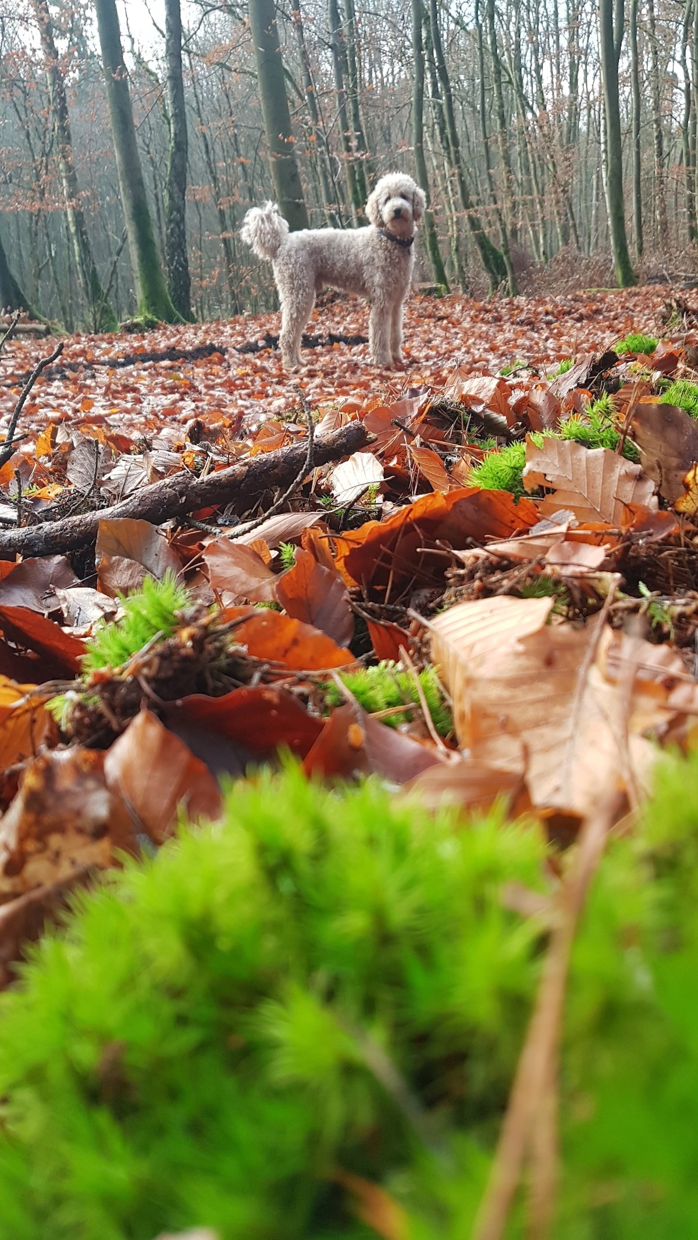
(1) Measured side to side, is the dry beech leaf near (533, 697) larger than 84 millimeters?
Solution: No
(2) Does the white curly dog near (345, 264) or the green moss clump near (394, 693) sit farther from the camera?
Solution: the white curly dog
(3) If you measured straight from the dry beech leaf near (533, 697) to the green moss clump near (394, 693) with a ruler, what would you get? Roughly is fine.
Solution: Looks like 68 millimeters.
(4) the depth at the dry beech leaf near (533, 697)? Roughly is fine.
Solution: The dry beech leaf near (533, 697) sits about 304 millimeters away.
